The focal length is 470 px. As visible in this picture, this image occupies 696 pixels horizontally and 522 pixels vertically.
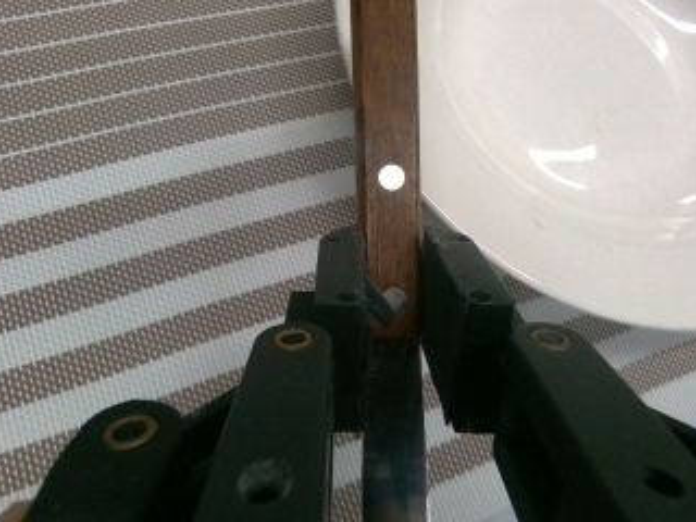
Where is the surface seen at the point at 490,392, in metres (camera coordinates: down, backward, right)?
(0.022, -0.078, 0.023)

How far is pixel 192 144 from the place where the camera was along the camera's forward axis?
165 mm

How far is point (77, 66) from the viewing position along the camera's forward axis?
165 mm

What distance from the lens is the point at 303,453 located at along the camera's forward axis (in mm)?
51

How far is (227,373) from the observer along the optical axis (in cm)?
14.9

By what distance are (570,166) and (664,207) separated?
3.8cm

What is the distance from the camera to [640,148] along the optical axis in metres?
0.191

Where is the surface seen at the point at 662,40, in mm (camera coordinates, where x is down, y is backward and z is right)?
(-96, -204, 136)

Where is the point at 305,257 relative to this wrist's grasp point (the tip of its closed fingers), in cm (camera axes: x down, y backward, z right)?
(-0.3, -5.1, -2.3)

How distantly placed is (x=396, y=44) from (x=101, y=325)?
11.9cm

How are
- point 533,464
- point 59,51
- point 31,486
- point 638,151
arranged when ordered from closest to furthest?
point 533,464, point 31,486, point 59,51, point 638,151

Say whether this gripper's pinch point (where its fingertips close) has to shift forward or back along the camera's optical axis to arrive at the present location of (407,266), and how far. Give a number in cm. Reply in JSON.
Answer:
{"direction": "back", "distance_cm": 1.9}

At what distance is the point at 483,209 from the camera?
0.147m

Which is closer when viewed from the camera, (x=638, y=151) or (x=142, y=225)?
(x=142, y=225)

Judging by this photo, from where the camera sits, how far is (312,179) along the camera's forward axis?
17.0 cm

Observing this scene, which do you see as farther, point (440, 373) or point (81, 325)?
point (81, 325)

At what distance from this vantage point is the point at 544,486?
6.3 centimetres

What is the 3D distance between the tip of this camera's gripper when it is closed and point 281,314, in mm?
57

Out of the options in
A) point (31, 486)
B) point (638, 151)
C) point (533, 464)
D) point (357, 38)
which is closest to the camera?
point (533, 464)

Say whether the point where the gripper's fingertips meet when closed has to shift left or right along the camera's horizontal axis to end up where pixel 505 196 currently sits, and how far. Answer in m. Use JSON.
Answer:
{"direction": "right", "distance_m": 0.042}

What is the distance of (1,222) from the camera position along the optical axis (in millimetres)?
148

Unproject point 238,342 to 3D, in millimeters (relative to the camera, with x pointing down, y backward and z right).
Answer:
(26, -152, -35)

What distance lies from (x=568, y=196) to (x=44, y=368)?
188mm

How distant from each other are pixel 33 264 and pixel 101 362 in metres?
0.038

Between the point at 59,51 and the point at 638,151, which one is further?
the point at 638,151

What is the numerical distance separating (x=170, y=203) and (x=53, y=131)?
47mm
